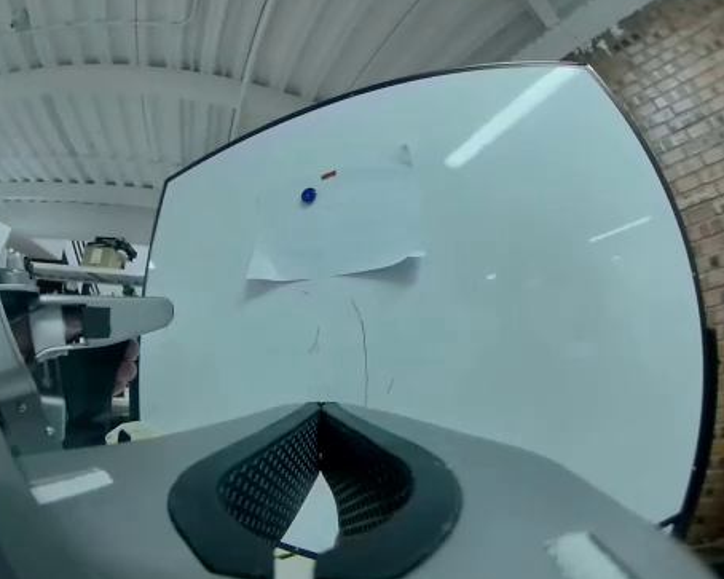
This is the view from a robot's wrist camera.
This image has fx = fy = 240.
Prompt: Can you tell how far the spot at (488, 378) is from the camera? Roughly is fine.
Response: The depth is 29 centimeters.

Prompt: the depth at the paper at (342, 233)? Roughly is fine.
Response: Approximately 37 centimeters.

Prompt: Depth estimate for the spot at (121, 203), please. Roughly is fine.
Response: I'd estimate 175 centimeters.

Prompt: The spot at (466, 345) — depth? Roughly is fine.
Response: Depth: 30 centimeters.

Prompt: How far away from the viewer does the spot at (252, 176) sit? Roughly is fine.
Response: About 45 centimeters from the camera.

